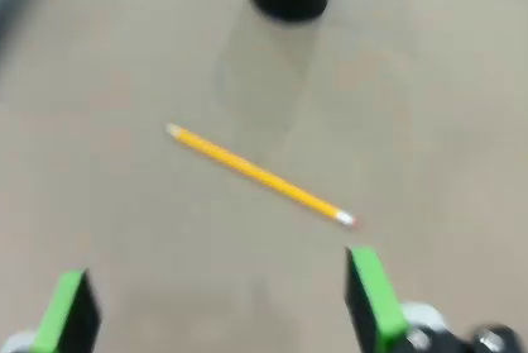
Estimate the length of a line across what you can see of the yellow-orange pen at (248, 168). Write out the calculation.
Physical size ≈ 18.2 cm
Endpoints: (167, 127), (355, 223)
Size in pixels = √((355 - 167)² + (223 - 127)²) = 211 px
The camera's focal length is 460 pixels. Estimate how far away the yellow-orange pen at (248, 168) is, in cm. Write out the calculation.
Depth = focal length × physical size / size in pixels = 460 × 18.2 / 211 = 39.7 cm
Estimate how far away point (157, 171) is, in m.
0.393
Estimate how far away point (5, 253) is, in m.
0.370
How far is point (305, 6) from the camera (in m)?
0.422
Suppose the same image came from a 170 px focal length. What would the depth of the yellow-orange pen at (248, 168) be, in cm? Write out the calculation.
Depth = focal length × physical size / size in pixels = 170 × 18.2 / 211 = 14.7 cm
